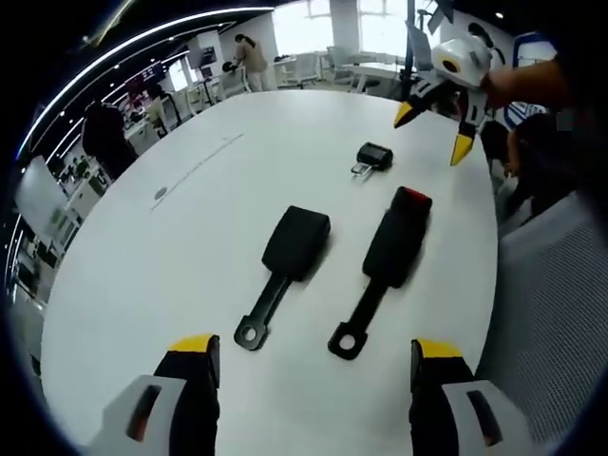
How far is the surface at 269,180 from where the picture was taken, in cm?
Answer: 29.7 cm
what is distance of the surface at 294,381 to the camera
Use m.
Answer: 0.149 m
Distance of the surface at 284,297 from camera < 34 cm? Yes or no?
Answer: Yes
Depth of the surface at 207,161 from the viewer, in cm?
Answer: 36.4 cm
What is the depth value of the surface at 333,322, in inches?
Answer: 7.0 in
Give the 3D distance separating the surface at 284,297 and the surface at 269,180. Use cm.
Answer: 18.8 cm
